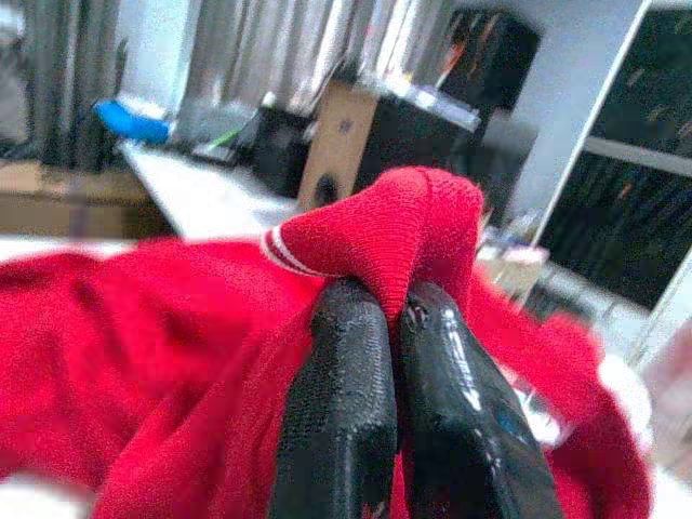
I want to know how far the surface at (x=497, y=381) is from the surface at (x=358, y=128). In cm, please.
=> 88.6 centimetres
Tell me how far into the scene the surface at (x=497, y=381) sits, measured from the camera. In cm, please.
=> 6.5 centimetres
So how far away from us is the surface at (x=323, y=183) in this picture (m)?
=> 0.969 metres
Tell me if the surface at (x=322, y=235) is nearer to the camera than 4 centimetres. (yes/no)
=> No
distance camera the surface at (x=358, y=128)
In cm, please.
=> 90.2 centimetres
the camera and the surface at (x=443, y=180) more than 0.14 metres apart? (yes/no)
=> No
